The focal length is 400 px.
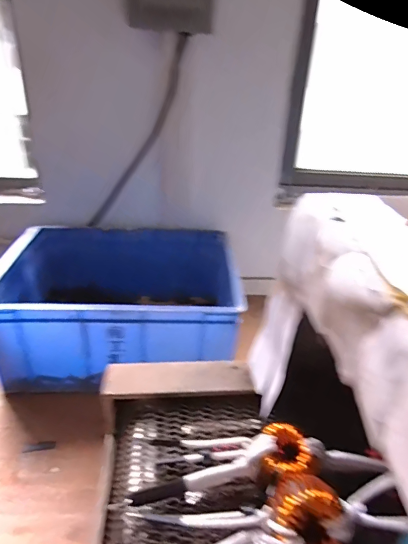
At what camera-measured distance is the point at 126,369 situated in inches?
26.00

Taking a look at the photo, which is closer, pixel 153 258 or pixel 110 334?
pixel 110 334

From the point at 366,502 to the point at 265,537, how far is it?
116mm

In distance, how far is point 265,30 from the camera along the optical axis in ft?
3.31

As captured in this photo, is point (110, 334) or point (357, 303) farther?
point (110, 334)

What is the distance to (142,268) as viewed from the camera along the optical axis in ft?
3.80

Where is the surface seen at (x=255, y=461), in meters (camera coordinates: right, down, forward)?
(0.064, 0.235, 0.491)

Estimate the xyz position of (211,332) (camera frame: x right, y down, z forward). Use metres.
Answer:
(0.017, 0.130, 0.852)

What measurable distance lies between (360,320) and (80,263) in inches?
35.76

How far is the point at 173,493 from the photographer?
0.48 metres

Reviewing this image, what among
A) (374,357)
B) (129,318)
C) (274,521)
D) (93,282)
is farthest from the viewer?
(93,282)

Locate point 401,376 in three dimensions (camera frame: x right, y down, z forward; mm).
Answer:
(134, 71, 264)

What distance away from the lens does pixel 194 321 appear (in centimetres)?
83.5

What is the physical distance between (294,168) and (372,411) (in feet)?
3.19

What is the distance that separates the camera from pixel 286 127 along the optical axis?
3.765 ft

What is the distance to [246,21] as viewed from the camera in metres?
0.98

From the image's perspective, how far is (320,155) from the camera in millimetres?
1180

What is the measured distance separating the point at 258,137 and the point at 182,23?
1.166ft

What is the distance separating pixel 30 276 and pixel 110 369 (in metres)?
0.50

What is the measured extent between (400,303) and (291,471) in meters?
0.29

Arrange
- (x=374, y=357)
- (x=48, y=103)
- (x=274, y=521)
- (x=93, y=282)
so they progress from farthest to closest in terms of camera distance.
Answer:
1. (x=48, y=103)
2. (x=93, y=282)
3. (x=274, y=521)
4. (x=374, y=357)

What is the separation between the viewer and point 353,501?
0.43 metres

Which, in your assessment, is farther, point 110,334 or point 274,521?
point 110,334
